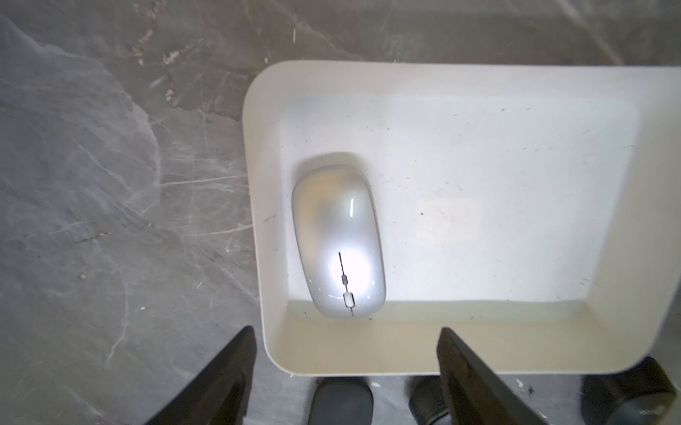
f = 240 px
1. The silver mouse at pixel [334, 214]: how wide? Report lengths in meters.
Approximately 0.055 m
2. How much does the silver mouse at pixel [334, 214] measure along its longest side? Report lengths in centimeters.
Approximately 10.5 cm
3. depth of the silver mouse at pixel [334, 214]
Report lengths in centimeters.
Approximately 15.6 cm
